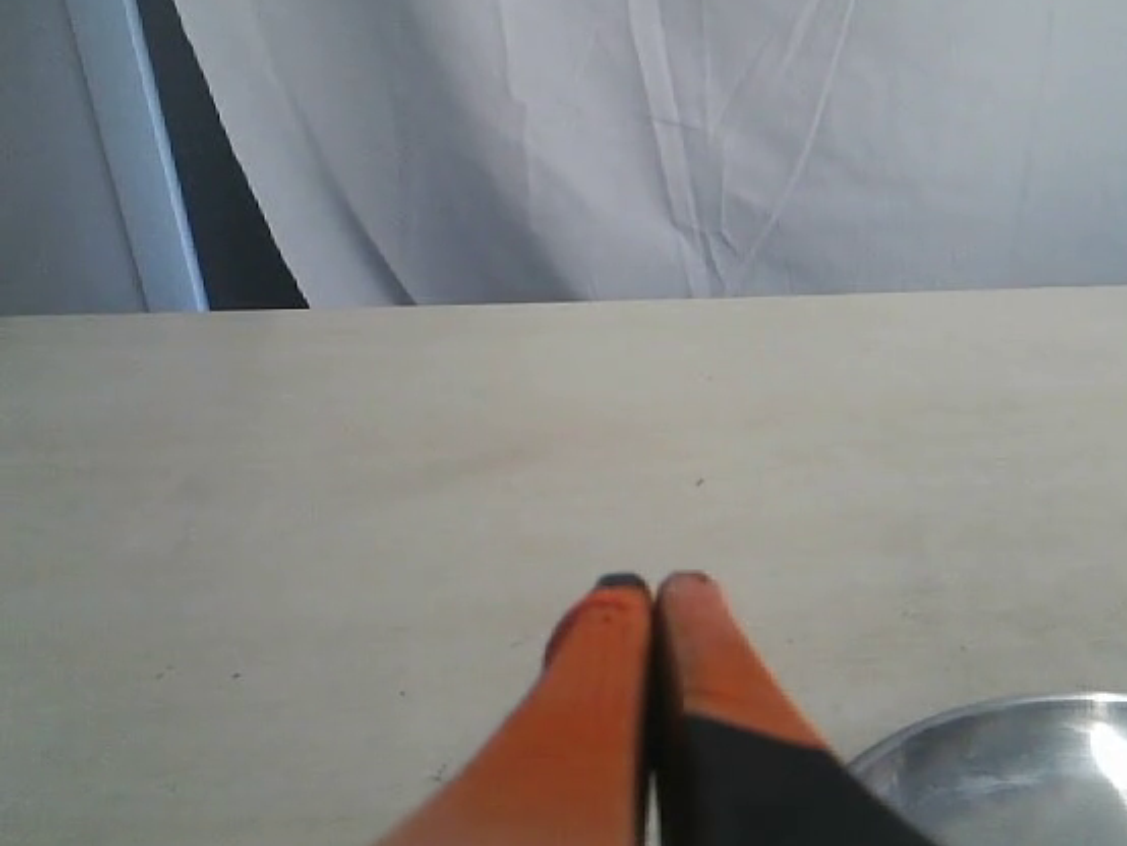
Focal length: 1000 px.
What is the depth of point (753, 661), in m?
0.095
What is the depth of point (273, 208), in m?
0.799
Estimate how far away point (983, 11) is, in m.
0.737
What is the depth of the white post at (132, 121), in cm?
95.4
